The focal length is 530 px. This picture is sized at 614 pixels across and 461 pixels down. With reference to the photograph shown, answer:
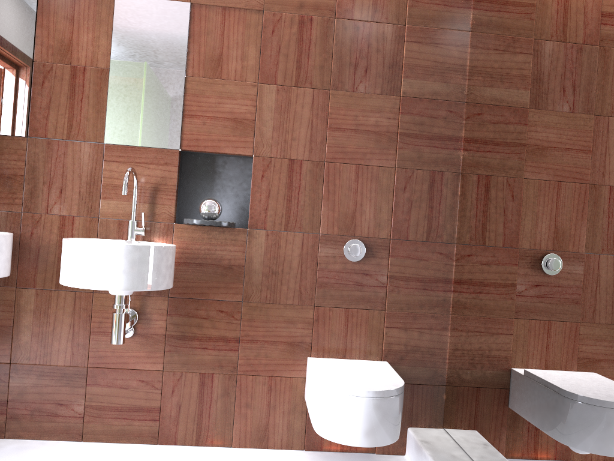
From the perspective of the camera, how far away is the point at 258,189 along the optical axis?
2.32 m

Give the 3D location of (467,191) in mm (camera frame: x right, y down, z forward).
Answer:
(691, -168, 2281)

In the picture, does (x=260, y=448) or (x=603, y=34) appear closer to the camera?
(x=603, y=34)

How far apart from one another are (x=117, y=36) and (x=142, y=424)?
1660 millimetres

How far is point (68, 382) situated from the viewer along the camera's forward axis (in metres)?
2.25

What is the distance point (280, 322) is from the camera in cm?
233

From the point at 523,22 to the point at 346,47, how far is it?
2.48 ft

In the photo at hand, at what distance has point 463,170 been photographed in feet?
7.70

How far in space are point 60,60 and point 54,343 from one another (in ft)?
3.93

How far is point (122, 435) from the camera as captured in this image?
227cm

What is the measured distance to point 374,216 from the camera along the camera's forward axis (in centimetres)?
236

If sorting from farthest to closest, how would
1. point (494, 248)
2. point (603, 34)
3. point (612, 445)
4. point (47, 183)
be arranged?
1. point (47, 183)
2. point (494, 248)
3. point (603, 34)
4. point (612, 445)

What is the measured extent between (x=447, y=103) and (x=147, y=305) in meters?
1.59

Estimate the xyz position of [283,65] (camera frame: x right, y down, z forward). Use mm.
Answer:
(-101, -721, 2328)

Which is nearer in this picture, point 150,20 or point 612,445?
point 612,445

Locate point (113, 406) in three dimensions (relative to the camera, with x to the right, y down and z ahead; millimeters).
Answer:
(-825, 751, 2268)

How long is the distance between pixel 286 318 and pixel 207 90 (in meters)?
1.04

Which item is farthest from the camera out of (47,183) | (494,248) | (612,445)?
(47,183)

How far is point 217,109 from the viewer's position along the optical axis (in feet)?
7.56

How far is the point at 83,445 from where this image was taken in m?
2.22

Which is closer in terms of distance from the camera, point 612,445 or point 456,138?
point 612,445

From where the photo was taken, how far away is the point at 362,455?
7.65 ft

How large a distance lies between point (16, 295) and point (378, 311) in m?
1.55
